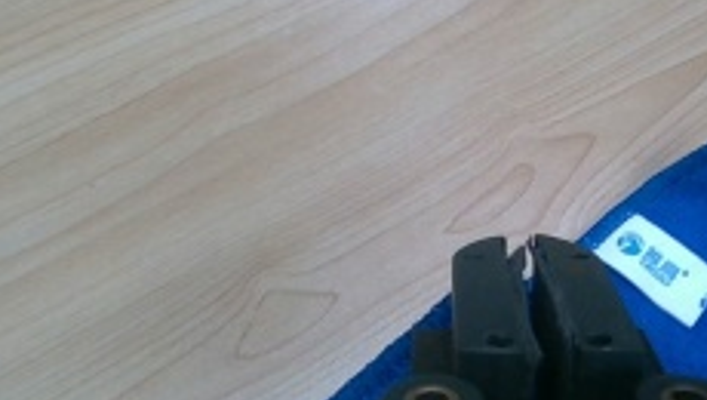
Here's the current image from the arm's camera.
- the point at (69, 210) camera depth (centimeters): 20
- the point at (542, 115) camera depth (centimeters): 22
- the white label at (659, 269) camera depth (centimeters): 19
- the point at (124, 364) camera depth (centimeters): 18
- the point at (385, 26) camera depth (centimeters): 24
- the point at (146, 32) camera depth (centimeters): 24
